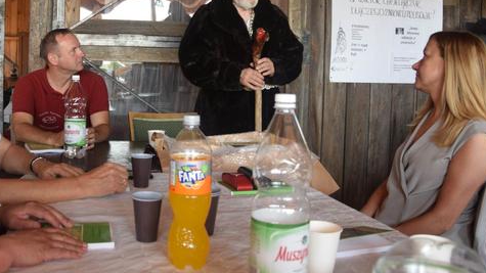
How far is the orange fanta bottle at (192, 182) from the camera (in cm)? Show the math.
Opposite edges: (192, 114), (188, 268)
True size ~ 31.3 cm
Size in the image = sqrt((192 - 188)**2 + (268 - 114)**2) = 154 px
Focal length ~ 530 px
Distance = focal length * true size / size in the image = 530 * 31.3 / 154 = 107.7 cm
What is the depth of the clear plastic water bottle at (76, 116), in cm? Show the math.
Opposite edges: (76, 74), (76, 158)
True size ~ 33.5 cm
Size in the image = 158 - 74 = 84 px
Distance = focal length * true size / size in the image = 530 * 33.5 / 84 = 211.4 cm
